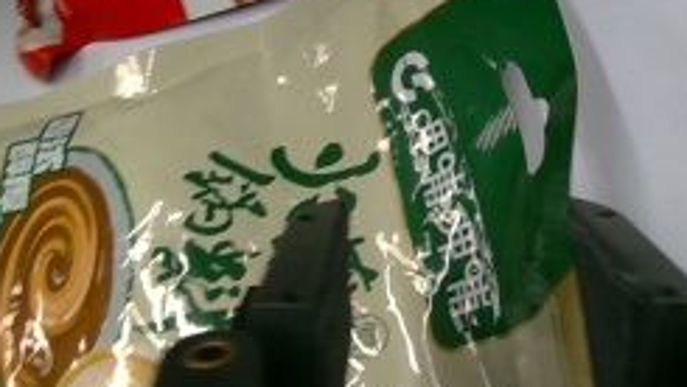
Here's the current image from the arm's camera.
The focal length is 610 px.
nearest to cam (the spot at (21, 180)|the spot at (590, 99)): spot at (590, 99)
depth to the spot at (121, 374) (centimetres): 13.5
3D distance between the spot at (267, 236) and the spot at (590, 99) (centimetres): 8.2
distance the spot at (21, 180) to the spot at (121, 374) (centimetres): 6.5
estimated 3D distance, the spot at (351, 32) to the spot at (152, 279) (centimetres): 8.0
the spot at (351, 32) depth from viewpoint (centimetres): 16.3
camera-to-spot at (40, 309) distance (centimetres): 14.7
